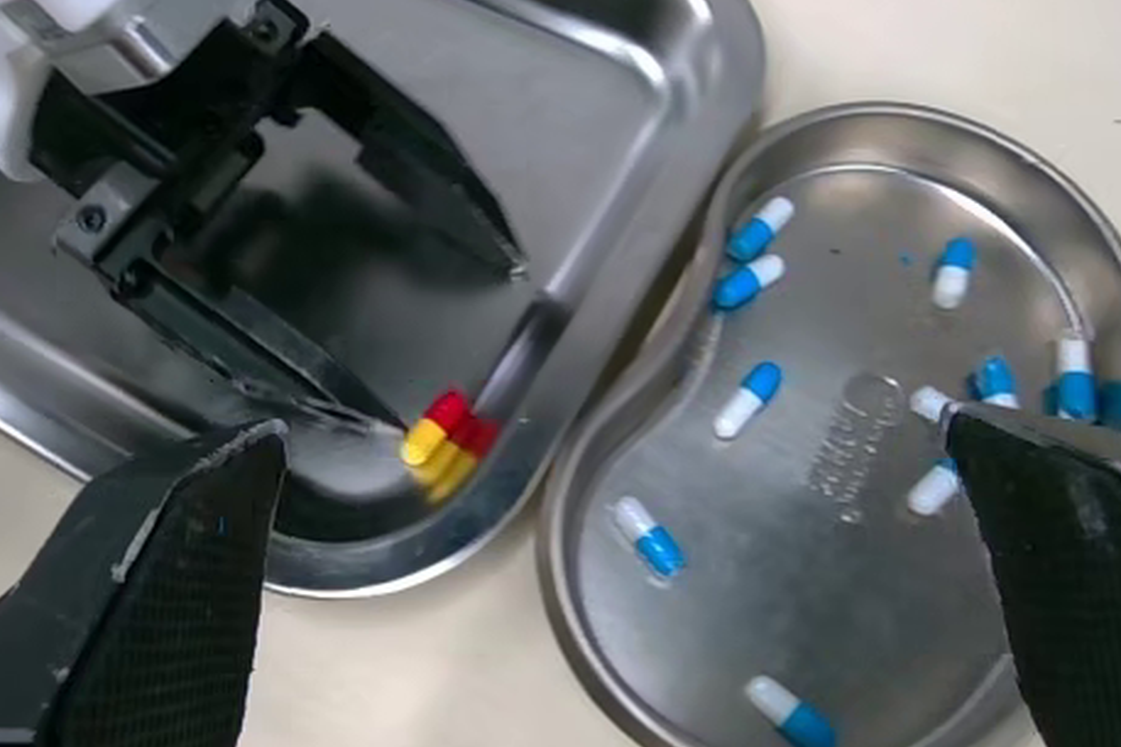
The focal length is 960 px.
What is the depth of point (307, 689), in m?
0.207
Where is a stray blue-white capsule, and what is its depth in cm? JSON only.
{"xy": [642, 532], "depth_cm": 21.7}
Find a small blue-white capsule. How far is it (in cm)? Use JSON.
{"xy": [801, 723], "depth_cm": 19.8}
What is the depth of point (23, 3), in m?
0.150
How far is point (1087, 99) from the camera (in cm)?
27.0
